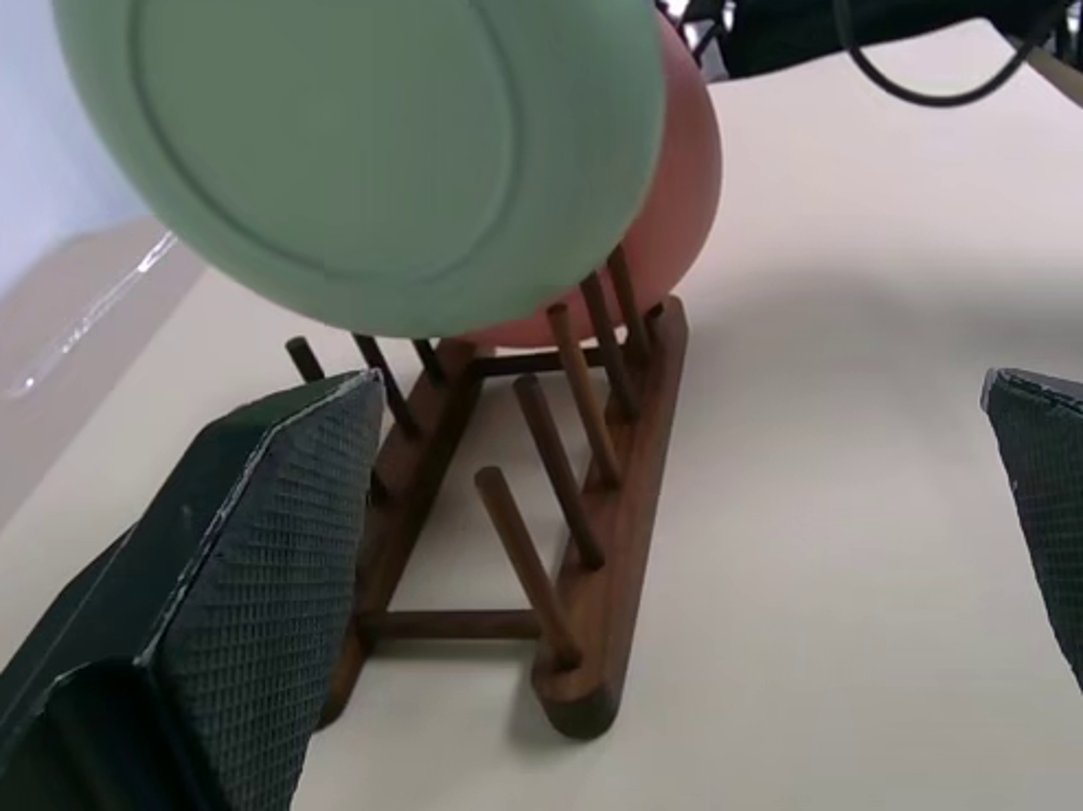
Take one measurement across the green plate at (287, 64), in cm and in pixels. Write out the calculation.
Actual size ~ 16.8 cm
Endpoints: (69, 64), (660, 64)
Apparent size = 660 - 69 = 591 px
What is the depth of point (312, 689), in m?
0.078
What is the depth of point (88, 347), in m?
0.573
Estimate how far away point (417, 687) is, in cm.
28.2
